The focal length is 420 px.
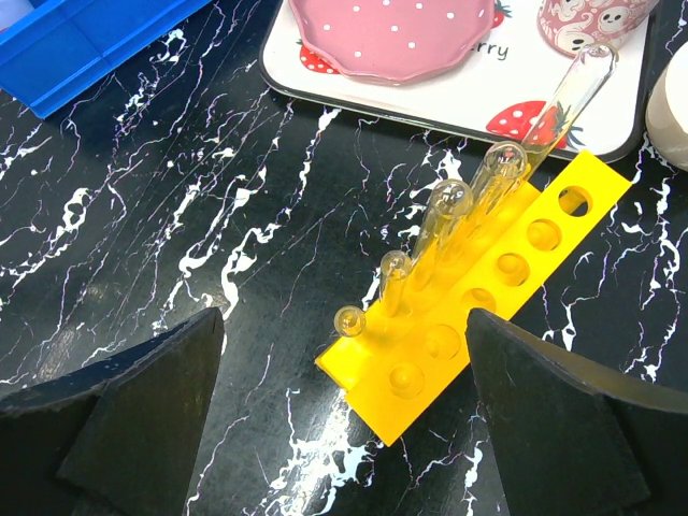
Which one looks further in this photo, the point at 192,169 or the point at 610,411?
the point at 192,169

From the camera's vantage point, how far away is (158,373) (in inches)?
3.88

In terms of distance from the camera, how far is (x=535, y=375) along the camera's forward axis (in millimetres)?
94

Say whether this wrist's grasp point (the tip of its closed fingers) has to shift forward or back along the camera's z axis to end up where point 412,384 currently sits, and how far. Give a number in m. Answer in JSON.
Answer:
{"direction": "forward", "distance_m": 0.102}

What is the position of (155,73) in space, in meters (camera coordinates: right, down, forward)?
(-0.196, -0.192, 0.423)

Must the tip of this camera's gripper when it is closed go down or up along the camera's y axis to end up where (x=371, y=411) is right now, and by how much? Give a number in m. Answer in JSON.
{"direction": "down", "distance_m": 0.068}

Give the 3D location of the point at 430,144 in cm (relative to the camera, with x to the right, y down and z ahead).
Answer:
(7.6, -10.8, 38.7)

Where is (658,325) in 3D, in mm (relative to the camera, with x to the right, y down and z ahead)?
(251, 51, 337)

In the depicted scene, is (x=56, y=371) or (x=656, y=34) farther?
(x=656, y=34)

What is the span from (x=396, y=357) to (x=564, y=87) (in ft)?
0.561

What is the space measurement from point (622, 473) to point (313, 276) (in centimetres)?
30.9

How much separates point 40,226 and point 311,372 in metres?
0.291

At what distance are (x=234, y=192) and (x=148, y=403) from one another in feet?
1.030

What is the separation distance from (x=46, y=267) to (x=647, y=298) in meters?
0.524

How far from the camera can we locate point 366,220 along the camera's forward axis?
1.224 feet

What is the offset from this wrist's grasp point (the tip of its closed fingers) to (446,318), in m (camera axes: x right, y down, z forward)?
(0.062, 0.015, 0.110)

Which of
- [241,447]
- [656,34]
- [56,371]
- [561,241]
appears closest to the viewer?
[561,241]

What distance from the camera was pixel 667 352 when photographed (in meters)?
0.332

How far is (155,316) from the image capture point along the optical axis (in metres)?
0.364

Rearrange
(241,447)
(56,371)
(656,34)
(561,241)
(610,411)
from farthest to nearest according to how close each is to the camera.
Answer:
(656,34), (56,371), (241,447), (561,241), (610,411)

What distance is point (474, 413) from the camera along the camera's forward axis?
331 mm

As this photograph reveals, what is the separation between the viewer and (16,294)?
37.7 centimetres

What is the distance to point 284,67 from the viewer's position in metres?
0.403

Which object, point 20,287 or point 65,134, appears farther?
point 65,134

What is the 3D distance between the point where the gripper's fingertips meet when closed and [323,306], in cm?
21.0

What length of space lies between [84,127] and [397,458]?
0.424m

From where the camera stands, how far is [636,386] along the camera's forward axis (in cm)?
7.9
